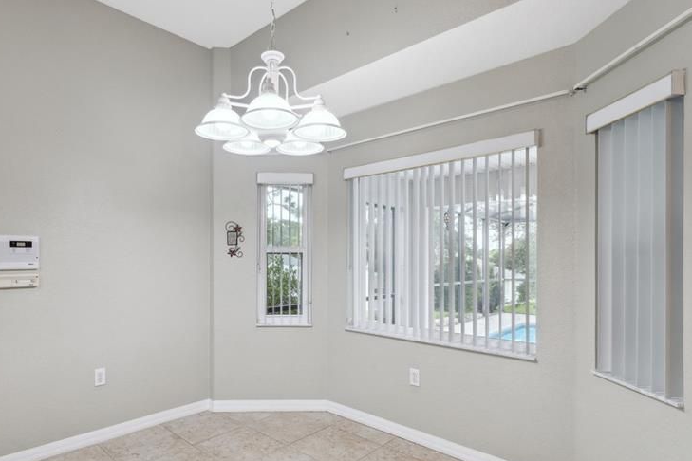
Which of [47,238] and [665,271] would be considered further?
[47,238]

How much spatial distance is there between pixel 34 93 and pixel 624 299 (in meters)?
3.65

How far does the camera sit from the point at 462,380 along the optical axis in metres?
2.88

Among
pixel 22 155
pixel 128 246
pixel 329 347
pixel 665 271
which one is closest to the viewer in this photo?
pixel 665 271

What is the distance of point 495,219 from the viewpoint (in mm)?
2866

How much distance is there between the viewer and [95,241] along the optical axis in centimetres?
284

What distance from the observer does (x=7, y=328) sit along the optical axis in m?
2.35

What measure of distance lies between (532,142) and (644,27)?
2.32 ft

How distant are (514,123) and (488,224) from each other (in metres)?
0.63

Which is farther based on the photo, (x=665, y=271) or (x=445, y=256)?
(x=445, y=256)

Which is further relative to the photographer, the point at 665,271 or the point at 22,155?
the point at 22,155

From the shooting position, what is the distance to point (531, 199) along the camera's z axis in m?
2.74

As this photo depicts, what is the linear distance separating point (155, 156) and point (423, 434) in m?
2.95

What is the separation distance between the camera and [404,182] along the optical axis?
10.9 feet

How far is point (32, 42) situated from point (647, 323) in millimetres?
3863

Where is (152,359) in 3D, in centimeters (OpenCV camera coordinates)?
(-156, 103, 313)

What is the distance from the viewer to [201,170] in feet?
11.7

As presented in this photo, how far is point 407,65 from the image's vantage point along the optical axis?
9.24 ft

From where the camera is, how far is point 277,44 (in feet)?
11.2

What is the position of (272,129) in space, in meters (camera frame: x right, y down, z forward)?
(-0.32, -0.42, 1.76)

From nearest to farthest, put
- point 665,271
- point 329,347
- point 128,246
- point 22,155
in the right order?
point 665,271 < point 22,155 < point 128,246 < point 329,347

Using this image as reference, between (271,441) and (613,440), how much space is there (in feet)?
6.69

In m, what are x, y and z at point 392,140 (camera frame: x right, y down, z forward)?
(0.33, -0.67, 3.36)
